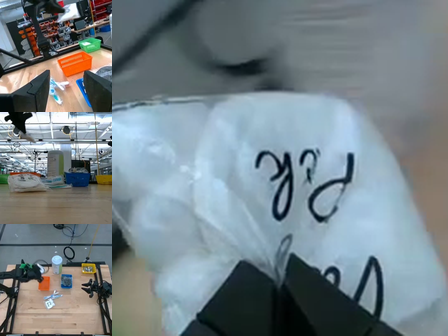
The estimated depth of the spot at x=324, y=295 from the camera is 0.085 m.
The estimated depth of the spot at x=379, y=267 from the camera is 0.126 m.
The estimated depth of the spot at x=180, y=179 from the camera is 0.120 m.
